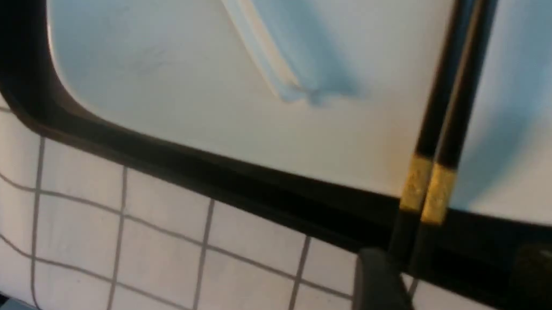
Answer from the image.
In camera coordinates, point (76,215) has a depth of 9.9 in.
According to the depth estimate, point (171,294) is 9.7 in from the camera.
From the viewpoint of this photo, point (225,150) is 8.2 in away.
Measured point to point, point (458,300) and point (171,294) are 5.3 in apart.
